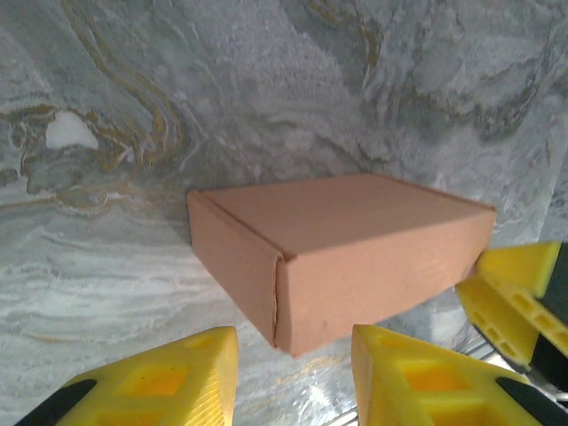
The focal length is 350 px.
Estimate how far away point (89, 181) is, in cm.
17.6
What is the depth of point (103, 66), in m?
0.165
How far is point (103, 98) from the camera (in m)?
0.168
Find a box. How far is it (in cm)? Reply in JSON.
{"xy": [316, 257], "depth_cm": 12.9}
